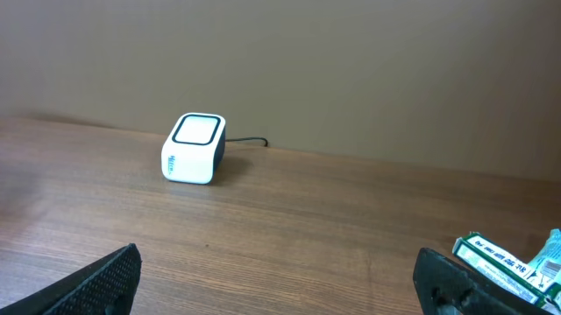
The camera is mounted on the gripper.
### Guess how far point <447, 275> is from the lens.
3.0in

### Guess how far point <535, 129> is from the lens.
21.2in

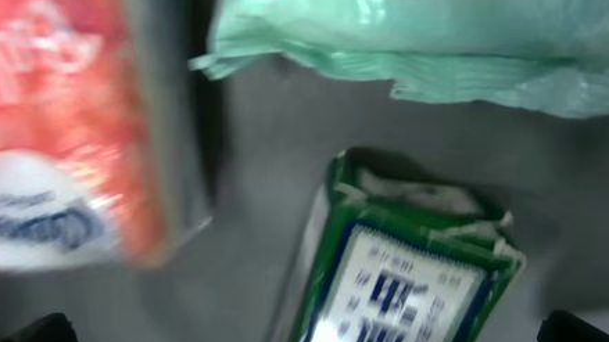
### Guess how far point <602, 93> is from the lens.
3.0in

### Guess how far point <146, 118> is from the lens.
3.2in

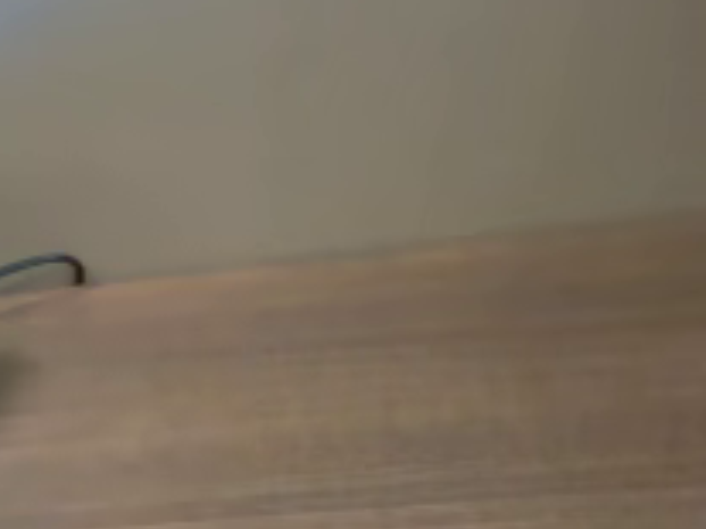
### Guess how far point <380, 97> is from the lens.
23.3in

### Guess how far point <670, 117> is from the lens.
23.9in

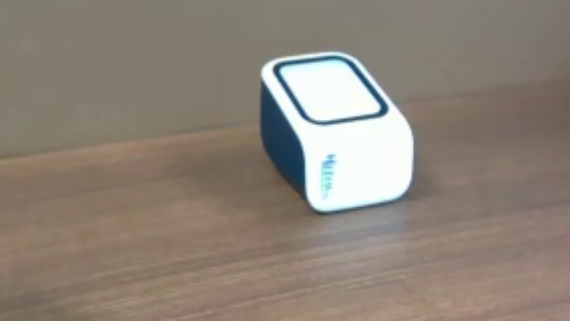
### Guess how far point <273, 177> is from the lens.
22.2in

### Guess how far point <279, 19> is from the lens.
25.1in

